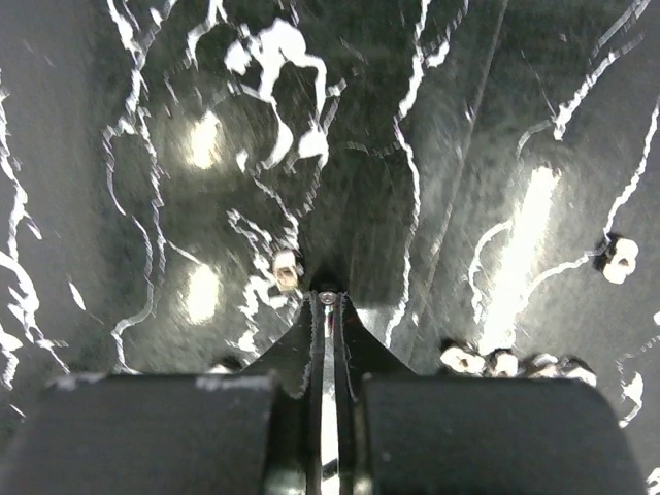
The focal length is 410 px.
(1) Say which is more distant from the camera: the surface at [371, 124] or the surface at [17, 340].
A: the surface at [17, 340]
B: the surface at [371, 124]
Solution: A
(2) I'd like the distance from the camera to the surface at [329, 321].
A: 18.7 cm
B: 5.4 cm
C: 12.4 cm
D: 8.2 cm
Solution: C
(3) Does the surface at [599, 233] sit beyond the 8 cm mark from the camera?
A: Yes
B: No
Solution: A
